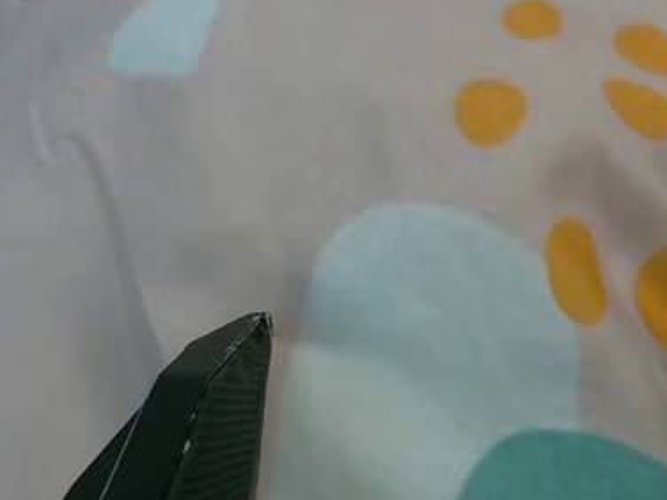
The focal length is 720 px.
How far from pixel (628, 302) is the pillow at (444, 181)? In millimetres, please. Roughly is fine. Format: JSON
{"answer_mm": 35}
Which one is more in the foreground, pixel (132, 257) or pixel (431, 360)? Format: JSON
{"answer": "pixel (431, 360)"}
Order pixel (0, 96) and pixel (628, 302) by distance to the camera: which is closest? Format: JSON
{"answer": "pixel (628, 302)"}
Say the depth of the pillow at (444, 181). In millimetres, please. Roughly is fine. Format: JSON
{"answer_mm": 114}
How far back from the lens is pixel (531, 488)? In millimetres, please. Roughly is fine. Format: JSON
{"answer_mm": 95}
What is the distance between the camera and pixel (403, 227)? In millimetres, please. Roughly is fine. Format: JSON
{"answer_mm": 113}
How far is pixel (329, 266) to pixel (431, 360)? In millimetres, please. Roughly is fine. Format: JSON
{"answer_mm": 23}
